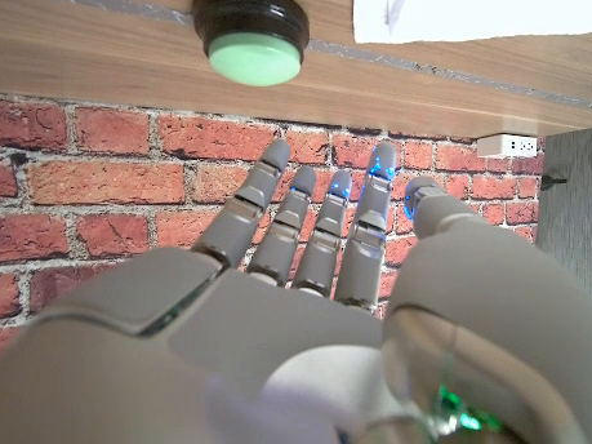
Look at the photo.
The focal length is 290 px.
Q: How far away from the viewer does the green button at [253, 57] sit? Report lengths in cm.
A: around 21.3 centimetres
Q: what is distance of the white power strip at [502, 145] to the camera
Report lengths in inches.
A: around 26.8 inches
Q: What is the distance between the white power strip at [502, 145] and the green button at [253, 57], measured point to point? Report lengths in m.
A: around 0.658 metres
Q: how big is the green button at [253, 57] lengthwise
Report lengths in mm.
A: around 67 millimetres
